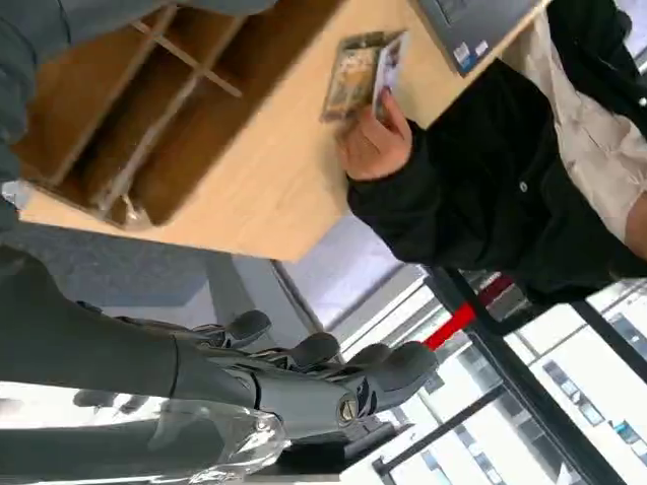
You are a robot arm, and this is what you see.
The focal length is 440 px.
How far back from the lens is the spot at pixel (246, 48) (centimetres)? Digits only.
24.1

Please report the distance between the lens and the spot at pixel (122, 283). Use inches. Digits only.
66.9

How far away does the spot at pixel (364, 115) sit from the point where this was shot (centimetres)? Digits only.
50.9

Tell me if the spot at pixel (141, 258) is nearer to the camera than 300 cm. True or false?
True.

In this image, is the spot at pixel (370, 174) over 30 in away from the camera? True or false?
False.

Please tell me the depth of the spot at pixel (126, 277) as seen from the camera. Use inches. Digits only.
66.3

